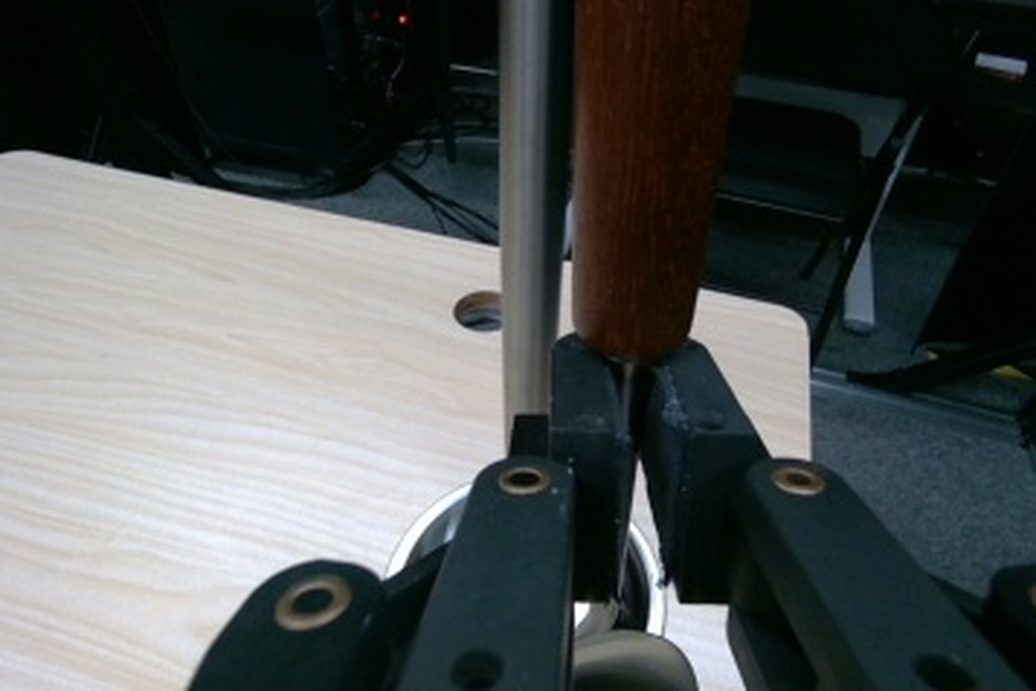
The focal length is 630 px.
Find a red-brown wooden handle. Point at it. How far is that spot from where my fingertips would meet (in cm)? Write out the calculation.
Where the fingertips would meet: at (617, 378), depth ≈ 11.2 cm
Red-brown wooden handle: at (660, 42), depth ≈ 6.8 cm
Forward = object depth − fingertip depth = 6.8 − 11.2 = -4.4 cm
Right of the fingertips ≈ 0.1 cm
Down from the fingertips ≈ -3.9 cm
Total distance = √(forward² + right² + down²) = √((-4.4)² + 0.1² + (-3.9)²) = 5.9 cm
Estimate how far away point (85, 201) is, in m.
0.574
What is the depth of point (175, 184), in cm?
60.4
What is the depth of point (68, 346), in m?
0.444
